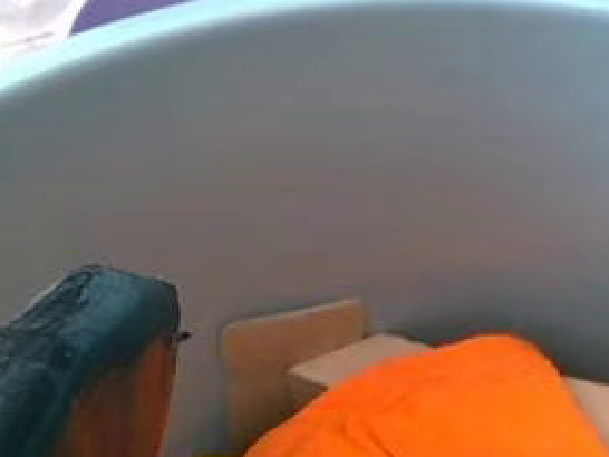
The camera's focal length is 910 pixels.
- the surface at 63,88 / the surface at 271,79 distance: 4.8 cm
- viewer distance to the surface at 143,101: 22.0 cm
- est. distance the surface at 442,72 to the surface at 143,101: 7.3 cm
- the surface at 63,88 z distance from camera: 21.0 cm
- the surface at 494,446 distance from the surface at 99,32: 14.6 cm
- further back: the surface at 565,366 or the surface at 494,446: the surface at 565,366
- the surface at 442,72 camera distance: 22.5 cm
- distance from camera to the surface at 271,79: 22.6 cm
